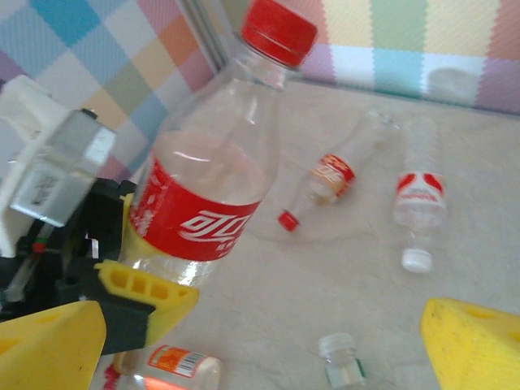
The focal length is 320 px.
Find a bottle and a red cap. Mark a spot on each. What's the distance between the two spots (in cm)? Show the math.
Bottle: pixel (208, 175), depth ≈ 14.6 cm
Red cap: pixel (275, 30), depth ≈ 12.4 cm
Difference across the image ≈ 6.2 cm
Depth difference = 14.6 - 12.4 = 2.2 cm
Distance = √(difference across the image² + depth difference²) = √(6.2² + 2.2²) = 6.6 cm
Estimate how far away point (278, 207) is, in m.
0.54
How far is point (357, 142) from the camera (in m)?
0.50
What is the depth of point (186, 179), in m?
0.15
